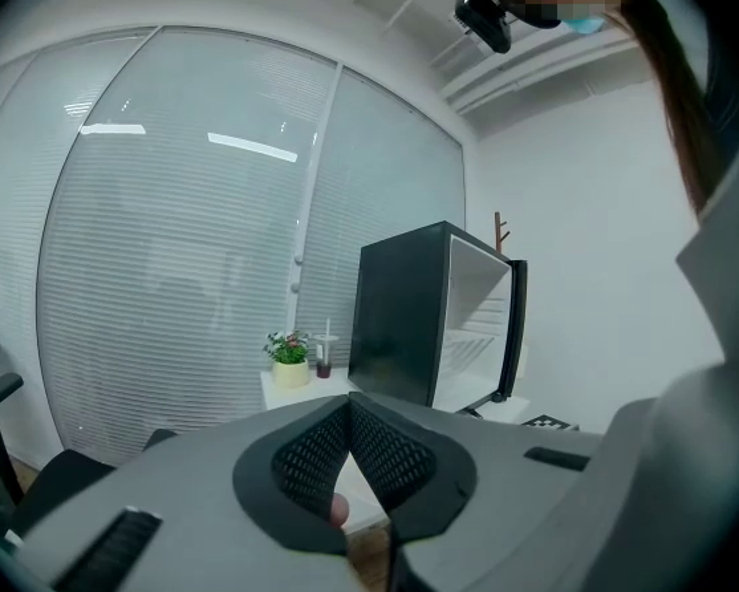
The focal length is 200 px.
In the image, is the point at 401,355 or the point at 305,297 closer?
the point at 401,355

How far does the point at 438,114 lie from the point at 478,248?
1.488m

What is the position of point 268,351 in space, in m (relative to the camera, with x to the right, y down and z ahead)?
(-0.318, 0.177, 0.577)

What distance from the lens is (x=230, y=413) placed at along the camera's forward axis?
1.931 ft

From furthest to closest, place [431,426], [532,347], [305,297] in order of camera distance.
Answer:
[532,347] > [305,297] > [431,426]

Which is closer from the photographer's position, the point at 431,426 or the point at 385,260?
the point at 431,426

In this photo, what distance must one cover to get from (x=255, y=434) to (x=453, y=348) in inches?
31.69

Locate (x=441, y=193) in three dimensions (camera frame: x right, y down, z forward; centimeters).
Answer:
(46.8, -65.7, 117.7)

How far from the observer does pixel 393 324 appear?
19.80 inches

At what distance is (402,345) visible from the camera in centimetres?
46.3

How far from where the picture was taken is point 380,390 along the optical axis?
0.513 m

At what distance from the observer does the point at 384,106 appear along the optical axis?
3.048ft

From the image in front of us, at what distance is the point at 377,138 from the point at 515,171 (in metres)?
1.167

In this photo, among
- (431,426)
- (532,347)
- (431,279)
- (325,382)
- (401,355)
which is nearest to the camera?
(431,426)

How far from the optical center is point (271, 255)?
66.8cm

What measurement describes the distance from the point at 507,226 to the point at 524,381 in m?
1.078

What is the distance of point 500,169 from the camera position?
4.395 ft

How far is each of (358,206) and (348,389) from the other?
2.470 feet

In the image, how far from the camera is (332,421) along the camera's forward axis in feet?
0.278

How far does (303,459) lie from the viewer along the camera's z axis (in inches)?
2.48

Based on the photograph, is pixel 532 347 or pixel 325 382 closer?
pixel 325 382

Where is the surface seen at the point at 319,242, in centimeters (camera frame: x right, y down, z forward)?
(-19.8, -21.4, 76.1)

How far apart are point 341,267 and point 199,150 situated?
73.1 centimetres
